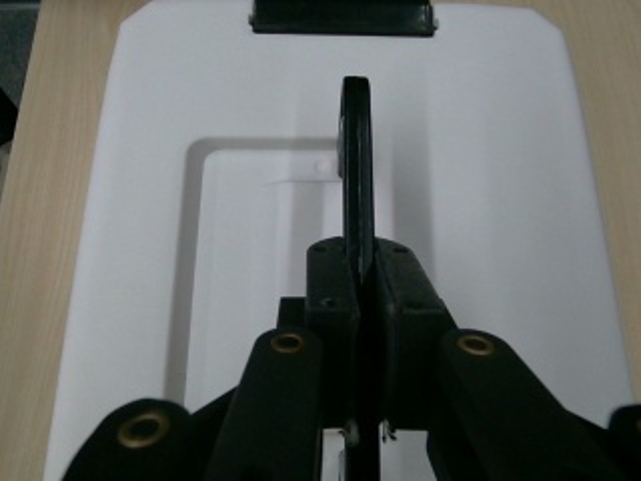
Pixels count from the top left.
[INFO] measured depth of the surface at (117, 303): 12.4 cm
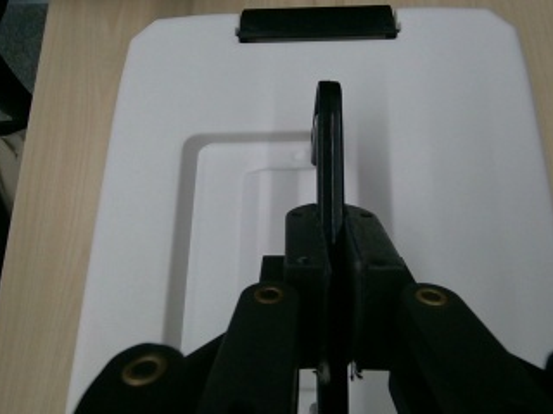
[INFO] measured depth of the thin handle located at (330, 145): 9.6 cm
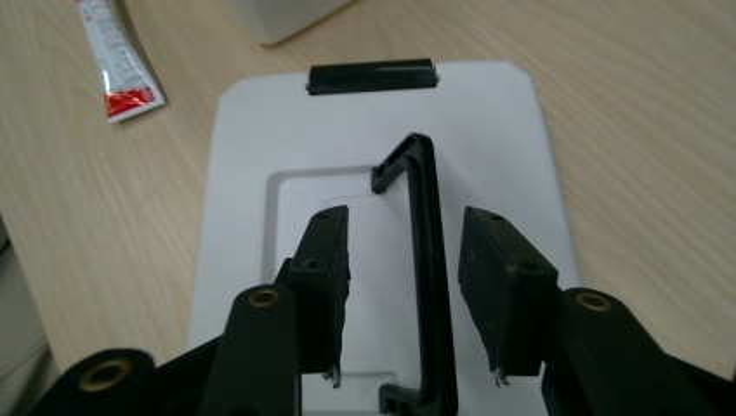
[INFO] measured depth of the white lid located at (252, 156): 19.4 cm
